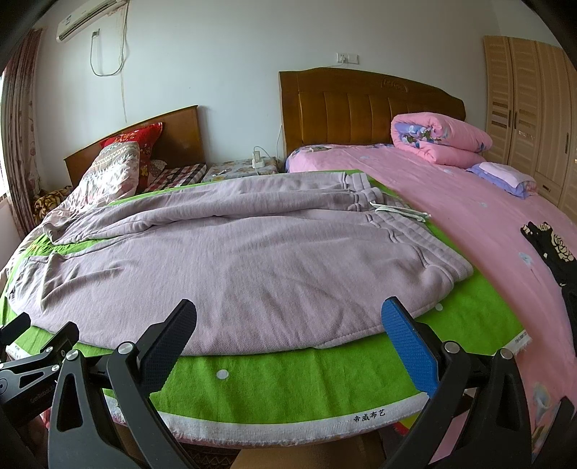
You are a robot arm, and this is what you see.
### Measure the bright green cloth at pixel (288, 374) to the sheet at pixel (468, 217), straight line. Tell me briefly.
Close to 0.754 m.

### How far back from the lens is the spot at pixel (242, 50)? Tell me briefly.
1.160 m.

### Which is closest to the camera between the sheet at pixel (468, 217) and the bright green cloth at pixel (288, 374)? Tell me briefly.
The closer one is the bright green cloth.

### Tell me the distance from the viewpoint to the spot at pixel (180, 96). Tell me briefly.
Somewhere near 1.276 m.

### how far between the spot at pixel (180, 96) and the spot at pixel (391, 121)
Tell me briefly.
1.622 m or so.

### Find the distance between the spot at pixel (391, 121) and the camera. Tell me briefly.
Depth: 1.430 m.

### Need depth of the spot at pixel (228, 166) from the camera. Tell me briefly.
Maybe 1.515 m.

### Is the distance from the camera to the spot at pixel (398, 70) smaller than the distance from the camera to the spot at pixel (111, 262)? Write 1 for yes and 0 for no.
0

